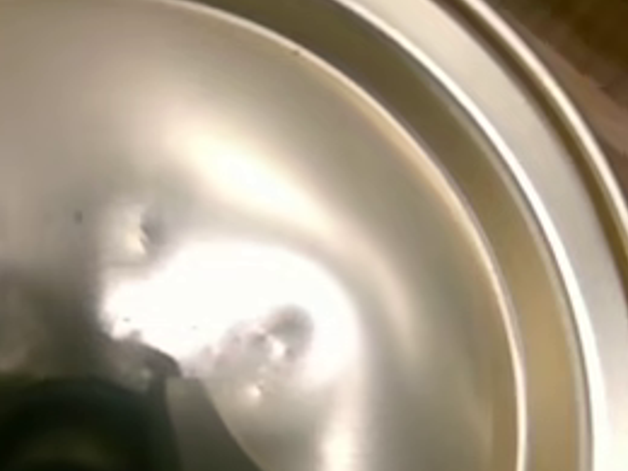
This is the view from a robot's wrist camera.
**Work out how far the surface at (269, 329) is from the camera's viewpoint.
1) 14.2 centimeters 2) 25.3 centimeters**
1) 14.2 centimeters

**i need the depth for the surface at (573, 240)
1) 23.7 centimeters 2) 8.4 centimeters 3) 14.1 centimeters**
3) 14.1 centimeters

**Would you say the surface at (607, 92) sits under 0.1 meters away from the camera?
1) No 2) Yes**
1) No

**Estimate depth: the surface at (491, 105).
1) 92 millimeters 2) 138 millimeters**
2) 138 millimeters

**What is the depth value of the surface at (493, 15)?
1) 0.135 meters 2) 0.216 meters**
1) 0.135 meters

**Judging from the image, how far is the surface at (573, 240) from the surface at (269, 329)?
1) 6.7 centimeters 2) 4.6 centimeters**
2) 4.6 centimeters

